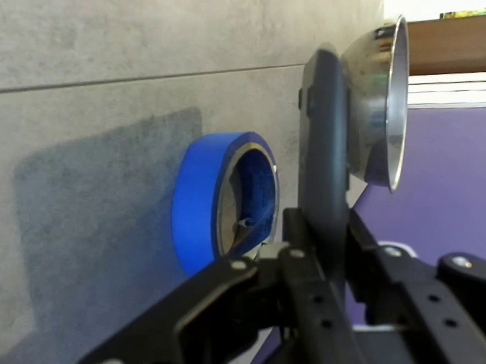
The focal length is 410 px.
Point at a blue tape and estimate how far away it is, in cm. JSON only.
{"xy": [217, 147], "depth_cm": 22.2}
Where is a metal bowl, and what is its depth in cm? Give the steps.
Location: (375, 58)
Edges: (374, 30), (378, 185)
Apparent size = sqrt((378 - 374)^2 + (185 - 30)^2) = 155 px
Physical size ≈ 16.3 cm
Distance from the camera = focal length * physical size / apparent size = 410 * 16.3 / 155 = 43.1 cm
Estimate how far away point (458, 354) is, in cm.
7.6
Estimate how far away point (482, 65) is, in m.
2.57
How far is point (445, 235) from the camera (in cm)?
67.5
